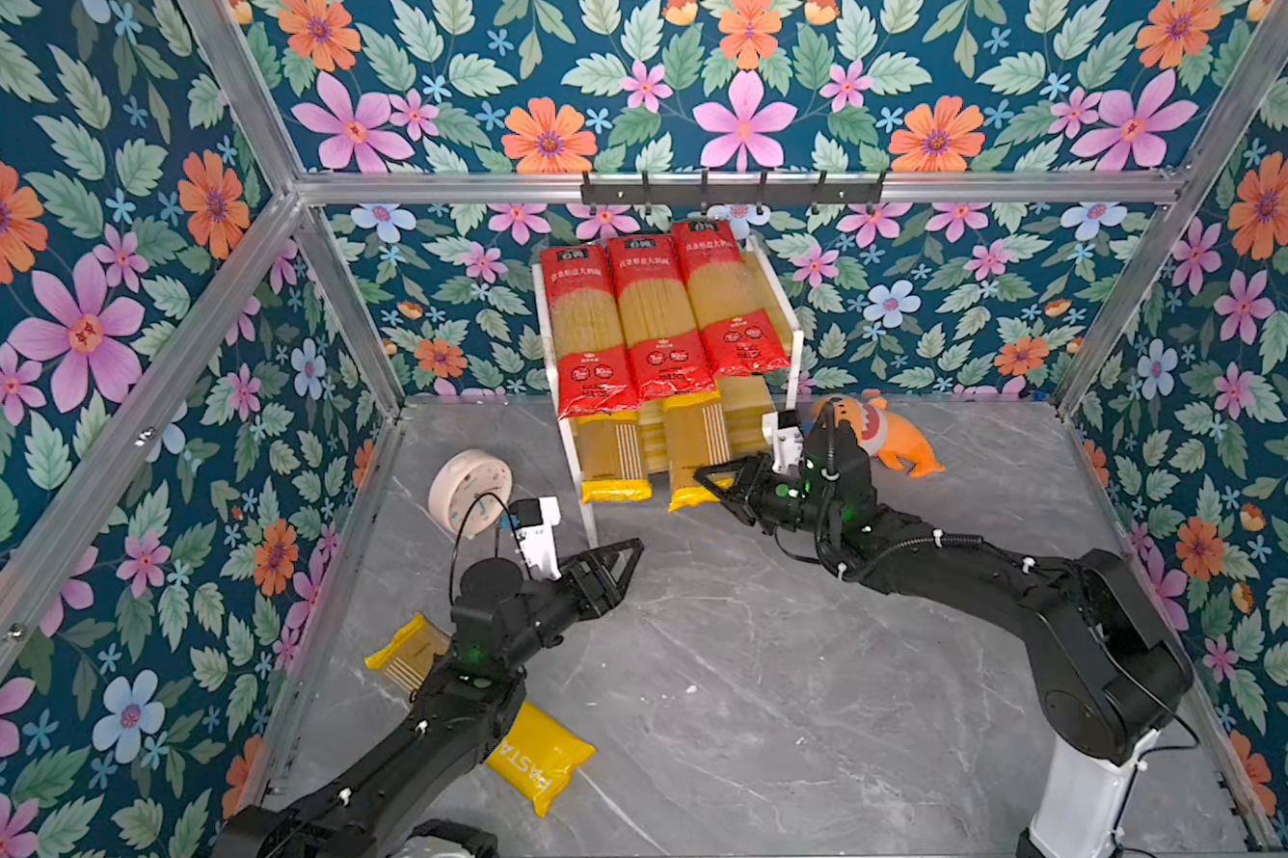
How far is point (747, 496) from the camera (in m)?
0.78
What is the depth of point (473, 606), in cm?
63.3
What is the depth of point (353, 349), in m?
1.15
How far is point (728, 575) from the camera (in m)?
1.02
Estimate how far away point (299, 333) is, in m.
1.01
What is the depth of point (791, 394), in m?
0.88
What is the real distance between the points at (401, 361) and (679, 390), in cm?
67.3
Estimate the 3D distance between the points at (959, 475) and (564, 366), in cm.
68.8
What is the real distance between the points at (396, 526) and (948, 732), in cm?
83.9
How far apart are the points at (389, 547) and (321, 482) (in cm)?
14.9
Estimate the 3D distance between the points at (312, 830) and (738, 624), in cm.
60.0
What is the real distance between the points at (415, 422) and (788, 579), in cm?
70.0
